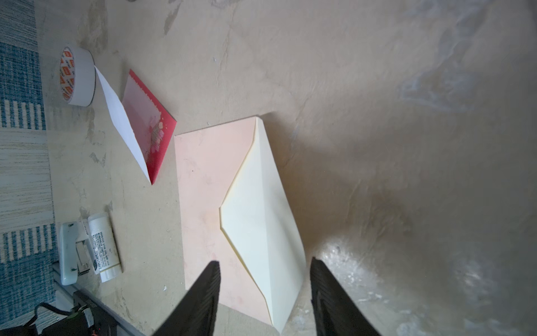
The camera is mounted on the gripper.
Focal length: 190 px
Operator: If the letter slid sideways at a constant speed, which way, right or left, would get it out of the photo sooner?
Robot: left
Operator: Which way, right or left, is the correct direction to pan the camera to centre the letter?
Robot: left
